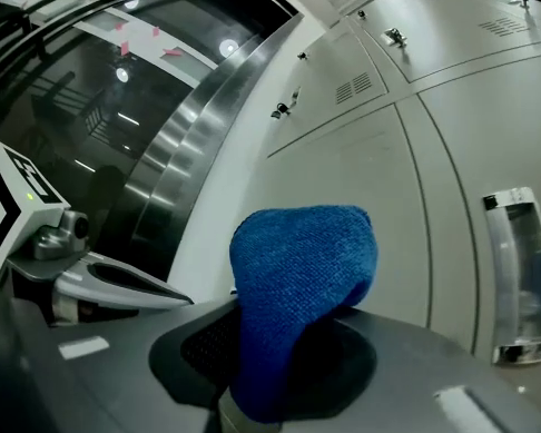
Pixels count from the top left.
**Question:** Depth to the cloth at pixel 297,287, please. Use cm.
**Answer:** It's 6.5 cm away.

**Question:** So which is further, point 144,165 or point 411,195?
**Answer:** That's point 144,165.

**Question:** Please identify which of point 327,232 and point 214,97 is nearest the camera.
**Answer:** Should be point 327,232.

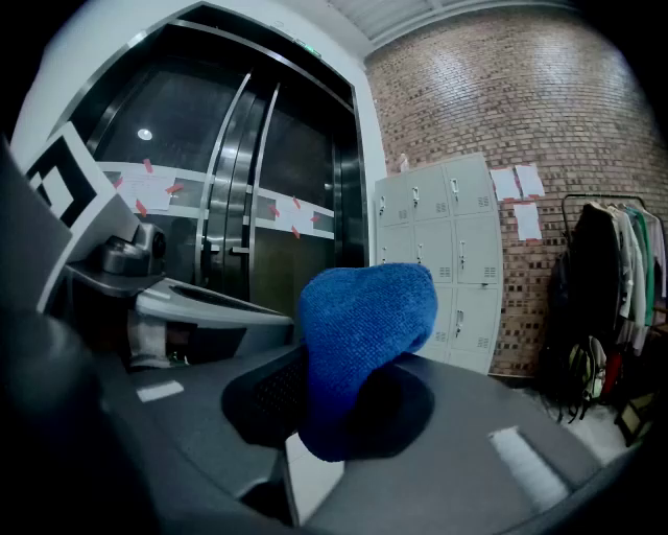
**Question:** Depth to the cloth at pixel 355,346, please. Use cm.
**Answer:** It's 6.3 cm away.

